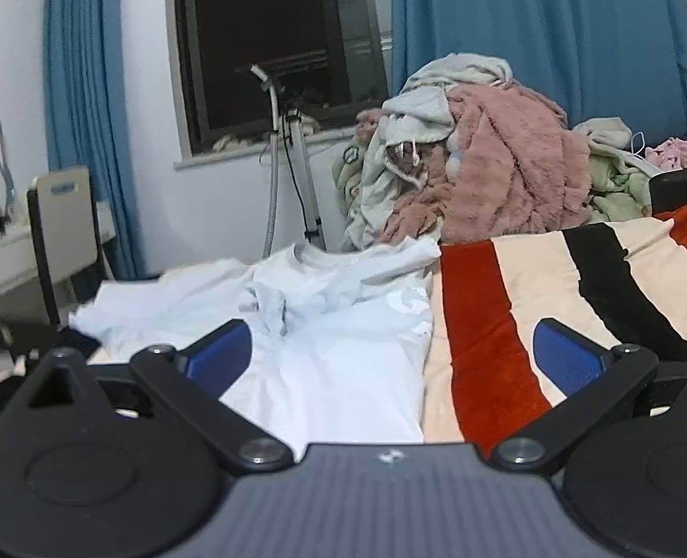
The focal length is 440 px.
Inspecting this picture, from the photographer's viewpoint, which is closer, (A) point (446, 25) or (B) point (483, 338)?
(B) point (483, 338)

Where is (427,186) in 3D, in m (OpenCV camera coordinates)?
(0.253, -0.278, 1.305)

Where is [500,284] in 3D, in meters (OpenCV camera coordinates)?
(0.220, 0.010, 0.599)

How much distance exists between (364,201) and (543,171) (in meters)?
0.565

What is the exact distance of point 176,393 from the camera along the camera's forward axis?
2.96 inches

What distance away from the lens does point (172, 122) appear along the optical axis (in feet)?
6.112

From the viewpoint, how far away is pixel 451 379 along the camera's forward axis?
1.406 feet

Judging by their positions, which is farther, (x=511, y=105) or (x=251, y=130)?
(x=251, y=130)

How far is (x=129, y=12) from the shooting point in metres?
1.701

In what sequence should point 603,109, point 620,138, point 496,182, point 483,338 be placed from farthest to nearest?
point 603,109, point 620,138, point 496,182, point 483,338

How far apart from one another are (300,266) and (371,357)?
301mm

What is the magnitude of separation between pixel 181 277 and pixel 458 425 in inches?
20.65

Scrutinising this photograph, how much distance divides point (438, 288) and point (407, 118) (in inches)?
33.23

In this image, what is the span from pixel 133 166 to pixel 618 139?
2.137 m

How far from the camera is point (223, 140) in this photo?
1.921 metres

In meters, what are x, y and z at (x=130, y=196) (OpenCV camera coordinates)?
(-1.034, -0.361, 1.936)

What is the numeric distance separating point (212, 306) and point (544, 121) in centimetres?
108.5

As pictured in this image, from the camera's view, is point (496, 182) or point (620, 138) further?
point (620, 138)

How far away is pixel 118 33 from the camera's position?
67.26 inches

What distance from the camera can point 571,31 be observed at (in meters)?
1.428

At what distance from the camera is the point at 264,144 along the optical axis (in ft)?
5.998

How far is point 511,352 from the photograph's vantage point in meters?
0.448

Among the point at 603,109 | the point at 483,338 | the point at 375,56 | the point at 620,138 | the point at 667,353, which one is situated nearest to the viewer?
the point at 667,353
